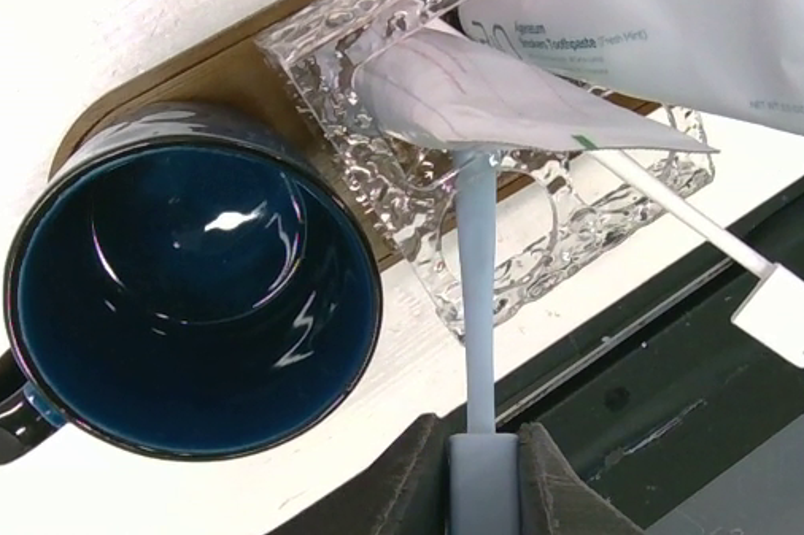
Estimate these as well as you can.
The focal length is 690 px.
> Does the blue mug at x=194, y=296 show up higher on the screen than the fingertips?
Yes.
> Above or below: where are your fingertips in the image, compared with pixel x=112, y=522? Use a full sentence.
In the image, the fingertips are above pixel x=112, y=522.
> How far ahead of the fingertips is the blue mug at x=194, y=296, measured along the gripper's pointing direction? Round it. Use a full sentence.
Projected onto the approach axis, the distance from the fingertips to the blue mug at x=194, y=296 comes to 0.09 m.
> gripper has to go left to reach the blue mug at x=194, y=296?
yes
